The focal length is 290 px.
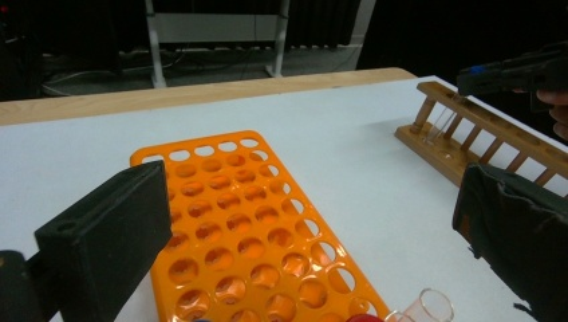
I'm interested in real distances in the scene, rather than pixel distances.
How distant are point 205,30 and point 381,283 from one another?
1.730 meters

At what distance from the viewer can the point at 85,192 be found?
0.272 m

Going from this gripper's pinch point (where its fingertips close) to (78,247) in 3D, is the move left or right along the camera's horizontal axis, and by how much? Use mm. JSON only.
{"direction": "left", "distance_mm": 47}

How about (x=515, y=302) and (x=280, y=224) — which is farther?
(x=515, y=302)

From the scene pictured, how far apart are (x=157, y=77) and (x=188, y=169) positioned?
1.585 meters

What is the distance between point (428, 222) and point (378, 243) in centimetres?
7.1

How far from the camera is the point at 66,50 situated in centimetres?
155.3

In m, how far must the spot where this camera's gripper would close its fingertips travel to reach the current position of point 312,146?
0.271

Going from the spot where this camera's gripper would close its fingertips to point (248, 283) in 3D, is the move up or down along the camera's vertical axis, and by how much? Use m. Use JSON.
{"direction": "down", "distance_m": 0.067}

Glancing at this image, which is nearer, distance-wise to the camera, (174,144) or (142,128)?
(174,144)

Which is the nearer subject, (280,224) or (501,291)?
(280,224)

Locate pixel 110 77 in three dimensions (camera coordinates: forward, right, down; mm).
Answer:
(1702, -1022, -497)

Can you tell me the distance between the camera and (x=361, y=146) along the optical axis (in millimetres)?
397

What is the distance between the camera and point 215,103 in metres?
0.428

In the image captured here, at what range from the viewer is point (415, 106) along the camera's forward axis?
0.523 m

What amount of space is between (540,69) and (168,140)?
0.389 metres

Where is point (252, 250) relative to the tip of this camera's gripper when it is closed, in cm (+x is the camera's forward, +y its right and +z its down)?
(9.0, -3.2, 5.4)

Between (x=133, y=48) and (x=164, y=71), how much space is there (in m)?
0.320

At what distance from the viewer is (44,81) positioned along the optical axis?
1.550 metres

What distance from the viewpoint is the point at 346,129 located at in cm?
42.6

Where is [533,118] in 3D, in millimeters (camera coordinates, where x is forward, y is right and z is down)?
(876, 759, -130)

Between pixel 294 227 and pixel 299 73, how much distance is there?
202.0cm

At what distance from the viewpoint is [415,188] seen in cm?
34.6

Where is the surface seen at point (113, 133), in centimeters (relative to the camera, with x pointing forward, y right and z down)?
(34.3, -20.3, -3.3)

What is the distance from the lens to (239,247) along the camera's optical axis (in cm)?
19.9

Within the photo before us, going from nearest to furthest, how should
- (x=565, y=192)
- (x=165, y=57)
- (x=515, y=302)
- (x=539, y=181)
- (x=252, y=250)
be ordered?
1. (x=252, y=250)
2. (x=515, y=302)
3. (x=539, y=181)
4. (x=565, y=192)
5. (x=165, y=57)

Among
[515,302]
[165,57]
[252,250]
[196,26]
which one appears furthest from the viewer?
[165,57]
